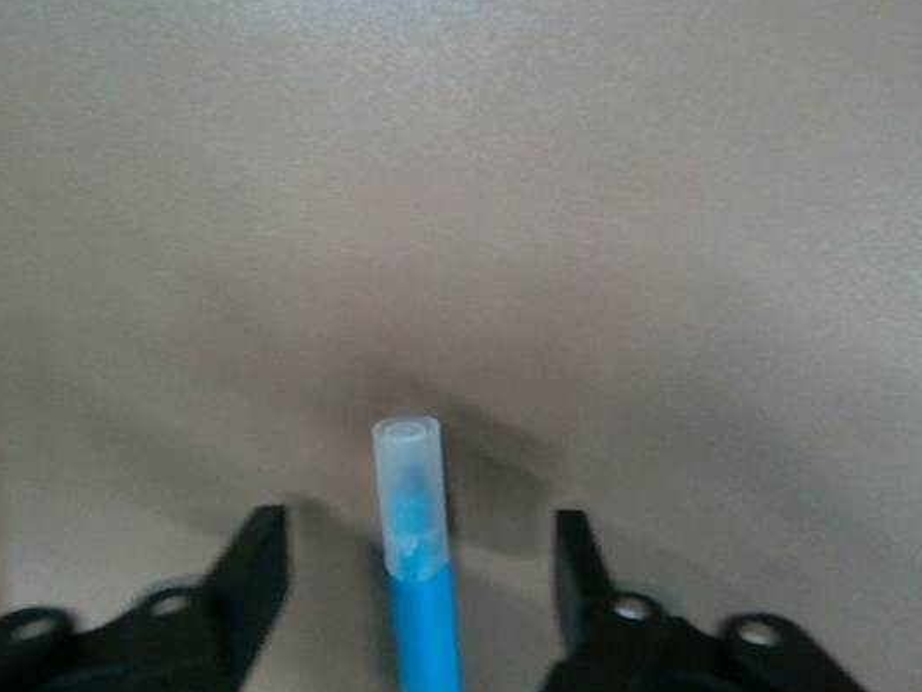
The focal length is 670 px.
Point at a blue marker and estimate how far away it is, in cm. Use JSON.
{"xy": [405, 442], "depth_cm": 15.6}
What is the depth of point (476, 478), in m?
0.16
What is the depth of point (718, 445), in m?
0.16
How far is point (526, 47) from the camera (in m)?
0.14
